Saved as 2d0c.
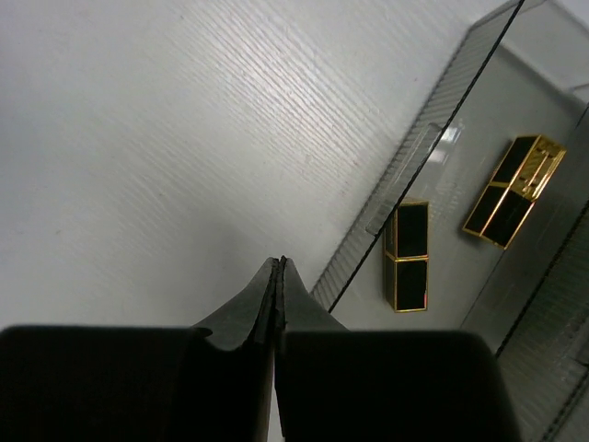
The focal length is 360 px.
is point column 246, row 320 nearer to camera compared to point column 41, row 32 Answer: yes
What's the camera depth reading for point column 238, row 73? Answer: 22.7 centimetres
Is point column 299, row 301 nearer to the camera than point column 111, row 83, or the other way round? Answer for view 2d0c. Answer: point column 299, row 301
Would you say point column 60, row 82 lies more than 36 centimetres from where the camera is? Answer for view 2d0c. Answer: no
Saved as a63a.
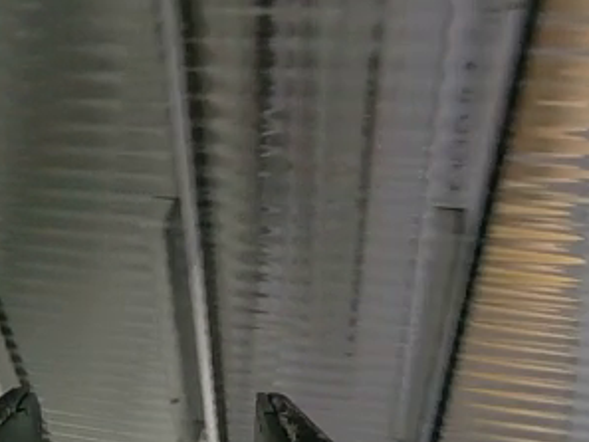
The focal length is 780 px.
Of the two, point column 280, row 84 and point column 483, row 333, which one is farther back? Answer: point column 483, row 333
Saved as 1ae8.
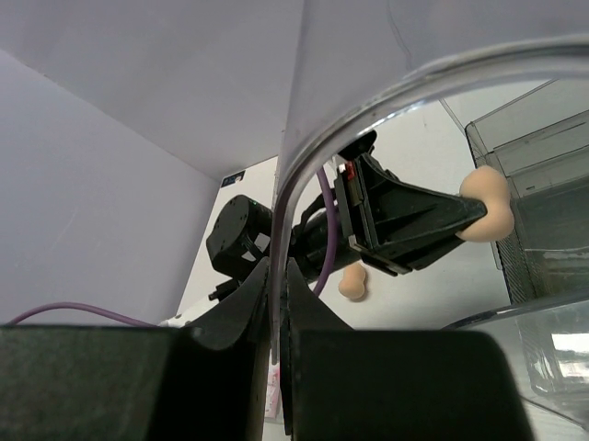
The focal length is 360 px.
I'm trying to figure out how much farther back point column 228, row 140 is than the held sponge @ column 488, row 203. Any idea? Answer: 67.4 centimetres
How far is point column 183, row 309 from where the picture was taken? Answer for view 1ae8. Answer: 92.1 centimetres
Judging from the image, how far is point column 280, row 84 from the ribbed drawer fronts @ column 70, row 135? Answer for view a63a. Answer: 4.0 centimetres
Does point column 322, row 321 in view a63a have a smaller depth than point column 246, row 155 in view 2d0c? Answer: yes
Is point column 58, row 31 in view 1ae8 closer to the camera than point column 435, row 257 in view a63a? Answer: no
